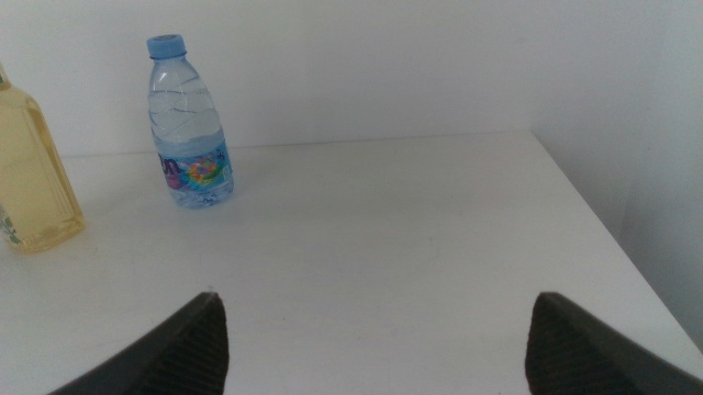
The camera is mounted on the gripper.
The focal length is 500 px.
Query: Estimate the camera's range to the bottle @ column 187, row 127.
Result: ~477 millimeters
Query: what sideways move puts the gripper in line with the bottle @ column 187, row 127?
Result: left: 164 millimeters
